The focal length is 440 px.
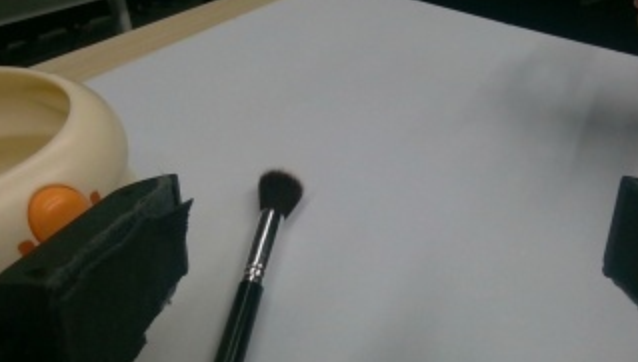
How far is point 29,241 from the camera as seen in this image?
0.131 metres

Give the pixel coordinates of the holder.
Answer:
[1,171]

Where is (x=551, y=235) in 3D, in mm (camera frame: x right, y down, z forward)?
(142, 33, 255)

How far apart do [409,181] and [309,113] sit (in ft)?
0.336

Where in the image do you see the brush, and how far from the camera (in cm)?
[251,285], 21.1 cm

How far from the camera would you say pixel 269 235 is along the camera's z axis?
0.235 m

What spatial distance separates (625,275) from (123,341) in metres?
0.091

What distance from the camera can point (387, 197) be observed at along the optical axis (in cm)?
27.5

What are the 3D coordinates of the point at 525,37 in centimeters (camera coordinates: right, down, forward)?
(23.6, -16.5, 47.0)

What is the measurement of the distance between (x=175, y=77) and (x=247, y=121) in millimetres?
91

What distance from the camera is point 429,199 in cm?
27.5

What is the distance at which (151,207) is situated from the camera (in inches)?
3.02

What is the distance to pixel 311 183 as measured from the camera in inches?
11.11

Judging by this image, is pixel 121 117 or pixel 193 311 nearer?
pixel 193 311

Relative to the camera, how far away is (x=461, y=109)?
35.5cm

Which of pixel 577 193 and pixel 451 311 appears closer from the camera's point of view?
pixel 451 311

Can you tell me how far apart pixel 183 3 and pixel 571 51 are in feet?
7.262

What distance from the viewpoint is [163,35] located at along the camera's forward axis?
48.4 cm

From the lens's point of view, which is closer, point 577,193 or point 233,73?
point 577,193
